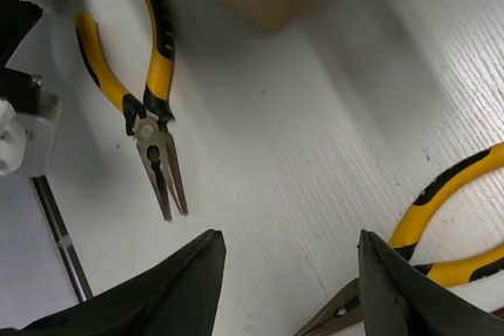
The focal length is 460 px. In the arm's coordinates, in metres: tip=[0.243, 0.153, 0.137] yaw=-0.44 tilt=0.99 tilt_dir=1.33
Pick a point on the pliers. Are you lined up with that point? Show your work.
Pliers: at (338, 314)
Where the gripper would land, going straight down: (359, 234)
Error right in the picture ≈ -0.011 m
Error up in the picture ≈ -0.046 m
Picture right, in the arm's axes = (cos(yaw), sin(yaw)) = (cos(-0.44), sin(-0.44)) = (0.905, -0.426)
Picture up, in the arm's axes = (-sin(yaw), cos(yaw)) = (0.426, 0.905)
Move = error right · picture right + error up · picture up = -0.011 · (0.905, -0.426) + (-0.046) · (0.426, 0.905) = (-0.030, -0.037) m
Target = tip + move = (0.243, 0.153) + (-0.030, -0.037) = (0.213, 0.116) m
Distance to move = √((-0.030)² + (-0.037)²) = 0.048 m
Lined up (within 0.02 m)? 0.048 ≥ 0.02, so no
